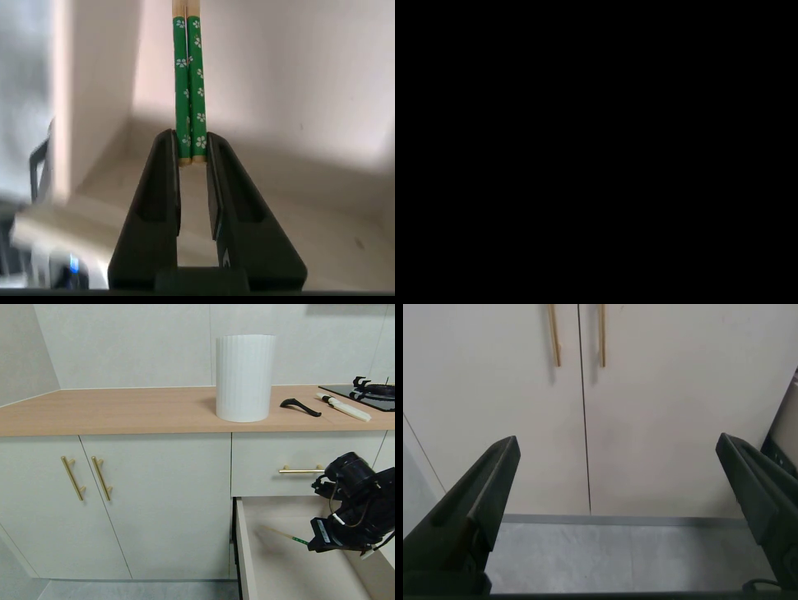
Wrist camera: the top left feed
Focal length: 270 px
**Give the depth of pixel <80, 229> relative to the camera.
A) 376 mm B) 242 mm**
B

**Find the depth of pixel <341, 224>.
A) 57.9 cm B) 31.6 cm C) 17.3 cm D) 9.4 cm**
B

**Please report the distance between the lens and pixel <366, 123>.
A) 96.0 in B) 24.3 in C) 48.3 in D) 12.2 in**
D

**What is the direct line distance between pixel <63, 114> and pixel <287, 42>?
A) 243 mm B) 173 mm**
A

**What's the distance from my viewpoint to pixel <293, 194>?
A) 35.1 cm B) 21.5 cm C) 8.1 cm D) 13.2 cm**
A

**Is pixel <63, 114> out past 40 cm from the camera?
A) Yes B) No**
B

